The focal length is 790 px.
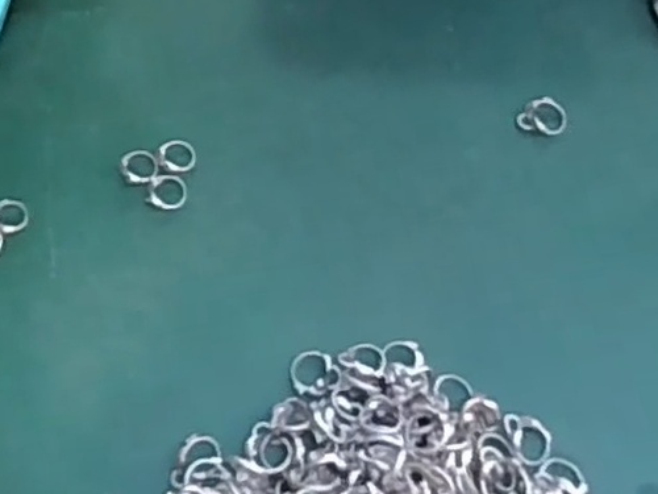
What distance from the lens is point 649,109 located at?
19.40 inches

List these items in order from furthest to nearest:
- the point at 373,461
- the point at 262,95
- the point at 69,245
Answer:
1. the point at 262,95
2. the point at 69,245
3. the point at 373,461

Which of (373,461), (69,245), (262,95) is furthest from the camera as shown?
(262,95)

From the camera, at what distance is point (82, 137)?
1.468 ft

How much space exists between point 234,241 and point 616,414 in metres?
0.209

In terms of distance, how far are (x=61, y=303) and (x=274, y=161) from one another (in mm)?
141

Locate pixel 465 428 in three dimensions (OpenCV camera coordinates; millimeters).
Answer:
(61, 82, 396)

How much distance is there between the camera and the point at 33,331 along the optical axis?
404mm

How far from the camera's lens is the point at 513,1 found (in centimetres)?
52.6

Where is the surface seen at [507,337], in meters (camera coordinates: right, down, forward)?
(0.091, 0.045, 0.440)

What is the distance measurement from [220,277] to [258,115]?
10.2 cm

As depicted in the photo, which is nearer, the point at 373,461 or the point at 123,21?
the point at 373,461

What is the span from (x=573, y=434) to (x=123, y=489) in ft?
0.720

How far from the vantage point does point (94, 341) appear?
406mm

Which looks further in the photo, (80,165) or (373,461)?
(80,165)

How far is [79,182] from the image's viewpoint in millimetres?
435

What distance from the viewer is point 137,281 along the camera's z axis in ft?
1.372

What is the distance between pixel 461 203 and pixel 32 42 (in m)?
0.283

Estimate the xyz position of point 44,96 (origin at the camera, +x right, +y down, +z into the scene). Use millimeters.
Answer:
(-175, -91, 459)

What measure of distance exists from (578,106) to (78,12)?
0.320 metres

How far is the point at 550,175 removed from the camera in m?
0.470

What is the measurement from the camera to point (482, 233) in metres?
0.457

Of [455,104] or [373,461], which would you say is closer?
[373,461]
